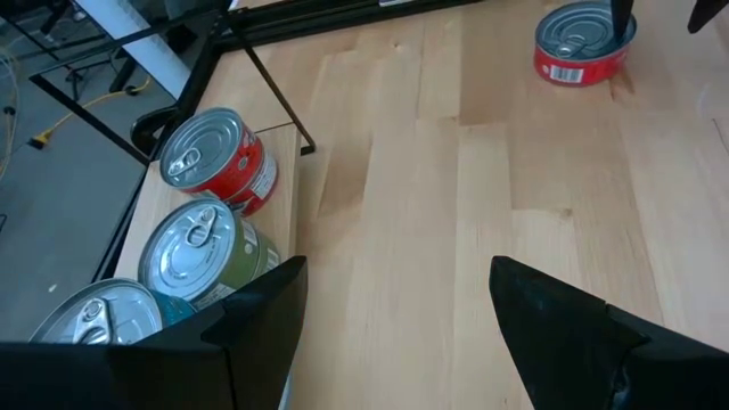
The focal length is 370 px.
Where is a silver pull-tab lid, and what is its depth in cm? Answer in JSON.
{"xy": [198, 232], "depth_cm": 27.5}
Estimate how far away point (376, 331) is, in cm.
30.4
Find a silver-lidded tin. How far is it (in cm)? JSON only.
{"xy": [115, 312], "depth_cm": 18.3}
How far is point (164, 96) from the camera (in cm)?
212.5
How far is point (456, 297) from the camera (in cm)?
29.8
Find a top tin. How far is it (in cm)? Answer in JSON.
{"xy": [575, 35], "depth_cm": 35.4}
